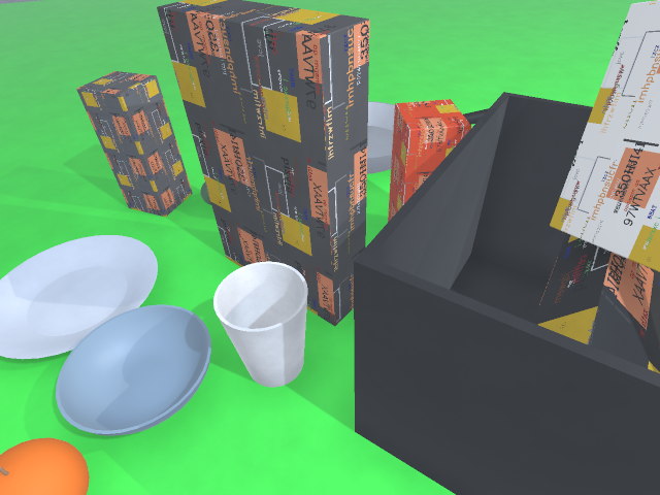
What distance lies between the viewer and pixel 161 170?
2.081 feet

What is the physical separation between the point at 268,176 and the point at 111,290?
0.288 metres

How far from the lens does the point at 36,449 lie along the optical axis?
1.071 ft

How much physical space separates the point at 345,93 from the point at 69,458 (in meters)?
0.364

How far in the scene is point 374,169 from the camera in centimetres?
72.8

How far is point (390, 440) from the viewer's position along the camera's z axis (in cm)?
36.2

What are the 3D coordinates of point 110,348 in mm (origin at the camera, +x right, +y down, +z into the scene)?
(-238, 109, 454)

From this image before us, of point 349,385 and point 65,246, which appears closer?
point 349,385

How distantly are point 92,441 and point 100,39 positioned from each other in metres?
1.570

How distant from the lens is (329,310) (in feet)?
1.562

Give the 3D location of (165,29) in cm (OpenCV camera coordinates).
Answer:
(-15.4, -20.4, 39.1)

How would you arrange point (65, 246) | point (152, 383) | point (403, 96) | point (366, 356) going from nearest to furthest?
point (366, 356)
point (152, 383)
point (65, 246)
point (403, 96)

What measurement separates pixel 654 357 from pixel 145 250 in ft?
1.851

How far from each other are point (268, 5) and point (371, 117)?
529mm

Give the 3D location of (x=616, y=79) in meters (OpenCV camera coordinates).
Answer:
(0.227, -0.133, 0.332)

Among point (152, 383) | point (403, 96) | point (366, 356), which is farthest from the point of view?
point (403, 96)

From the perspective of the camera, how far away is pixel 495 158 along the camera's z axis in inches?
18.54

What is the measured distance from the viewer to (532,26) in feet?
4.596

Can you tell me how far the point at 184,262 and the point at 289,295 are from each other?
226mm

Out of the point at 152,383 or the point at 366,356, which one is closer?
the point at 366,356

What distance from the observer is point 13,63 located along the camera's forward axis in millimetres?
1332

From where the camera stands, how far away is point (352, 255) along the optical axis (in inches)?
17.66
